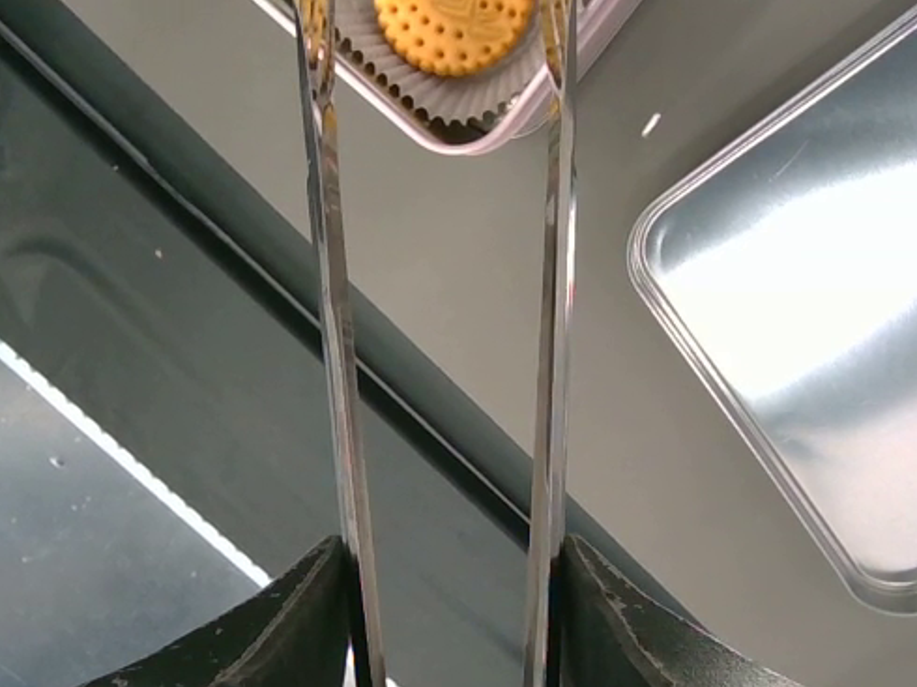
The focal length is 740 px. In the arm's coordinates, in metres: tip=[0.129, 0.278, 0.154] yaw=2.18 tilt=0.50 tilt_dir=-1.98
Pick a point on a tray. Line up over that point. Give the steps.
Tray: pixel (856, 274)
Going straight down, the gripper lands at: (564, 338)
Gap right in the image ≈ 0.095 m
Gap up in the image ≈ 0.033 m
Image right, in the arm's axes = (cos(yaw), sin(yaw)) = (cos(2.18), sin(2.18)) = (-0.572, 0.820)
Image up, in the arm's axes = (-sin(yaw), cos(yaw)) = (-0.820, -0.572)
Move = gap right × image right + gap up × image up = 0.095 × (-0.572, 0.820) + 0.033 × (-0.820, -0.572) = (-0.081, 0.059) m
Target = tip + move = (0.129, 0.278) + (-0.081, 0.059) = (0.048, 0.337) m
Length of the move = √((-0.081)² + 0.059²) = 0.100 m
Already lined up (within 0.02 m)? 0.100 ≥ 0.02, so no
